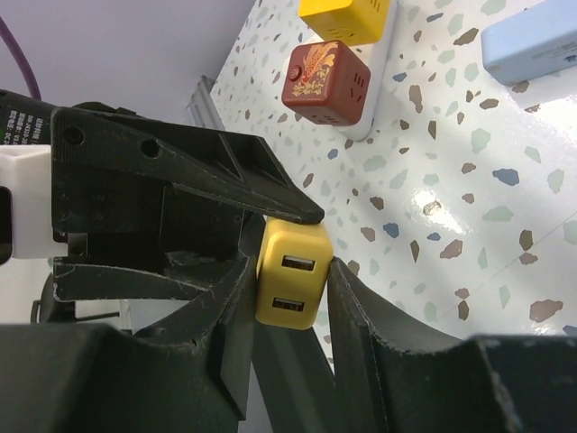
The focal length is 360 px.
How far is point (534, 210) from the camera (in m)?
0.237
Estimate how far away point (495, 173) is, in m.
0.260
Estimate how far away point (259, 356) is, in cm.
43.3
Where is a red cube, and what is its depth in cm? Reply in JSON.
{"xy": [327, 77], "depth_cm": 29.0}
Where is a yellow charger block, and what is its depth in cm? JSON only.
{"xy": [295, 257], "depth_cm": 13.4}
